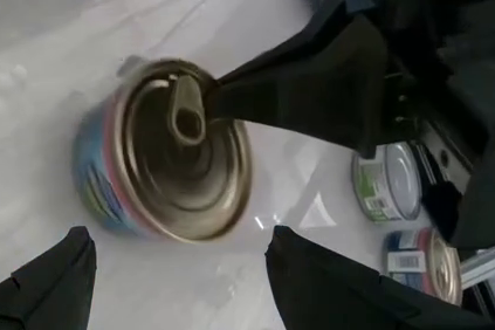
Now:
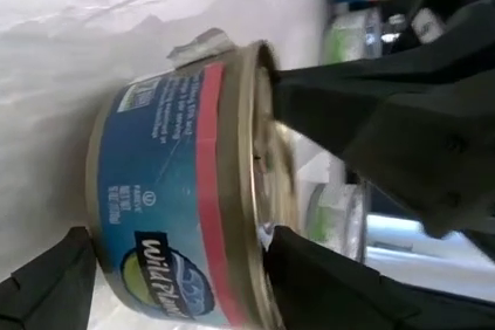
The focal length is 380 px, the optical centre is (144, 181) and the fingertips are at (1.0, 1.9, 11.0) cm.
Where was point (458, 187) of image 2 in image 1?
[361, 115]
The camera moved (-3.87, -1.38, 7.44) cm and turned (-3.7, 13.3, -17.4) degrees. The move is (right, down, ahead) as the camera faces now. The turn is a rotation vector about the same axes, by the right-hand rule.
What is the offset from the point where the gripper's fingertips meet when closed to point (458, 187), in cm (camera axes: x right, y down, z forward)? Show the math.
In image 1: (361, 115)
Lens distortion: small
Without the rotation = (361, 115) rotated by (3.7, -13.3, 17.4) degrees = (270, 147)
Disparity in x = 270 - 458 = -188 px
Pixels from centre = 270 - 144 = 126 px
Depth = (focal length × move right - pixels from centre × move ahead) / disparity = (380 × (-3.87) - 126 × 7.44) / (-188) = (-1470.6 - 937.44) / (-188) = -2408.04 / (-188) = 12.8 cm
Right of the camera = (x - centre x) × depth / focal length = (458 - 144) × 12.8 / 380 = 10.6 cm
Down from the camera = (y - centre y) × depth / focal length = (187 - 181) × 12.8 / 380 = 0.2 cm
Offset = (right, down, depth) - fingertips = (10.6, 0.2, 12.8) - (1.0, 1.9, 11.0) = (9.6, -1.7, 1.8) cm
Between the fingers? no
